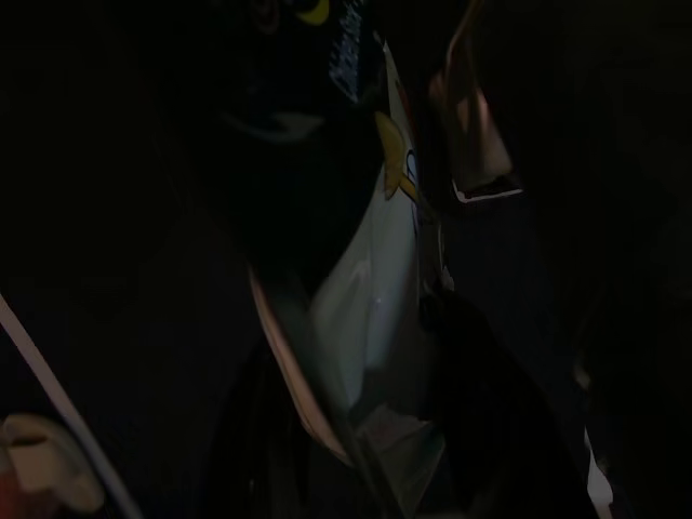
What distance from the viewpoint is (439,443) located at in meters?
0.08

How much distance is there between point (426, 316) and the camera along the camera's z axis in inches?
3.27

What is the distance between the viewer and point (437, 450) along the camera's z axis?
81 mm

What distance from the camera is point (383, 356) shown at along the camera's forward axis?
0.239ft

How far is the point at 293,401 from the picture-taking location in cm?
7.1

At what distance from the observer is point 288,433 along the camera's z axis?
0.07m

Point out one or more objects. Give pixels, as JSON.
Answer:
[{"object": "glossy packet", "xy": [372, 281]}]
